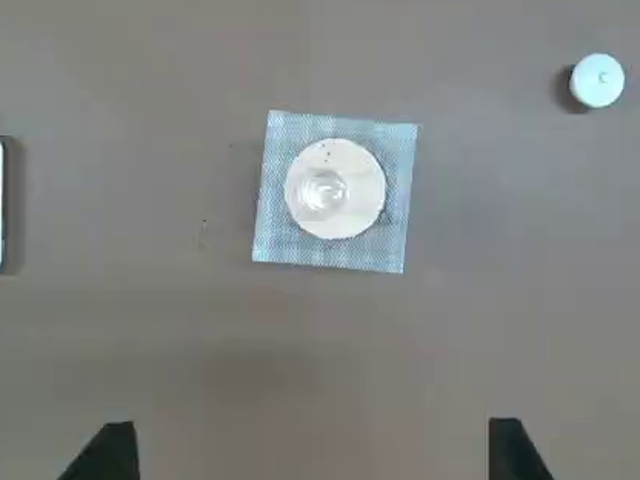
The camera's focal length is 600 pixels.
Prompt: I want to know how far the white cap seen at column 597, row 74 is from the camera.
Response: 22.9 inches.

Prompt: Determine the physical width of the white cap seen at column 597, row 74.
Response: 2.0 inches.

